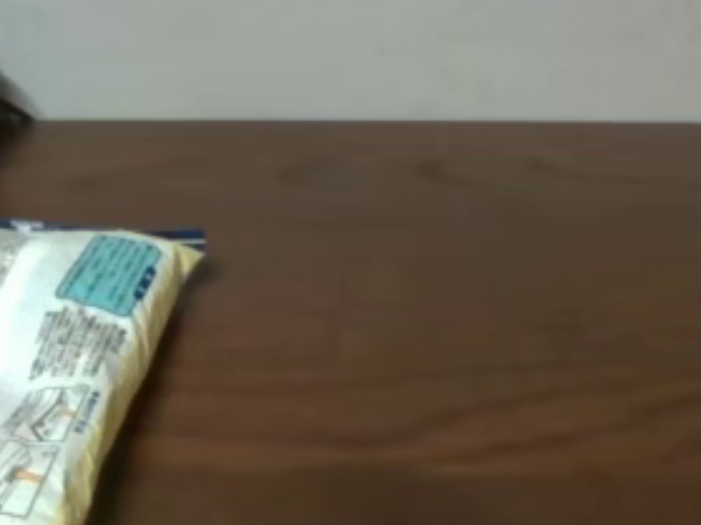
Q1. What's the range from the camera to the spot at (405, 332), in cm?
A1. It's about 39.4 cm away.

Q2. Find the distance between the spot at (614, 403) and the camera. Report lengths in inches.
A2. The spot at (614, 403) sits about 14.0 in away.

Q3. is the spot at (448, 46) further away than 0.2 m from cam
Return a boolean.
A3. True

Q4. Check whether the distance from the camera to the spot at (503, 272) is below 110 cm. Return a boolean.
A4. True

